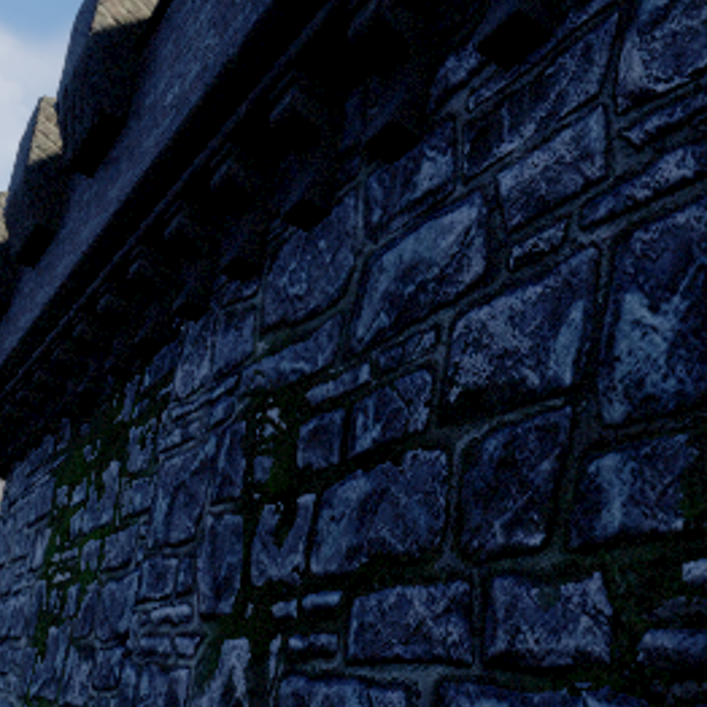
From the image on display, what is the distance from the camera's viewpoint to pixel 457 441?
3763 millimetres

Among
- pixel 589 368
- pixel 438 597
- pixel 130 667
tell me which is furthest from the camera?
pixel 130 667

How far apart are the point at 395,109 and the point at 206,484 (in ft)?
9.65

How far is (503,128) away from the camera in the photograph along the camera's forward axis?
4238mm

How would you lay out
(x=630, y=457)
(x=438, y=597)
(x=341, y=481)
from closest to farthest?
(x=630, y=457) < (x=438, y=597) < (x=341, y=481)

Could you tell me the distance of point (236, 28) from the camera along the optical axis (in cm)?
691

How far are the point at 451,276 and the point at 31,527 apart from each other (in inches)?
353

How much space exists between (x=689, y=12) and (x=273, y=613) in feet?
11.5

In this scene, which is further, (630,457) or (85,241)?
(85,241)

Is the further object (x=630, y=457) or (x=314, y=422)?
(x=314, y=422)

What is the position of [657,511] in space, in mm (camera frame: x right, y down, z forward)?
(981, 512, 2663)

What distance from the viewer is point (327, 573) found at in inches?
173

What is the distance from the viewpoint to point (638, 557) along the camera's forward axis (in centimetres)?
266

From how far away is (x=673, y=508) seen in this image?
8.57 ft

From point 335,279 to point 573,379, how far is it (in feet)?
7.87

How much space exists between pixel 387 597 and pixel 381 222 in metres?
2.19

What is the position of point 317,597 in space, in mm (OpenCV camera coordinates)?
(-191, 1294, 4418)

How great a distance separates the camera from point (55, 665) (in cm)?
861

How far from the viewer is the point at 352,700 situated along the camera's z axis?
384 centimetres

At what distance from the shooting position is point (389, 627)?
3758 millimetres

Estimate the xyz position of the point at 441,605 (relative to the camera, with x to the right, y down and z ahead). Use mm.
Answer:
(367, 1067, 3483)

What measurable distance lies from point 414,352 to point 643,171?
57.6 inches

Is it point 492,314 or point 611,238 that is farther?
point 492,314
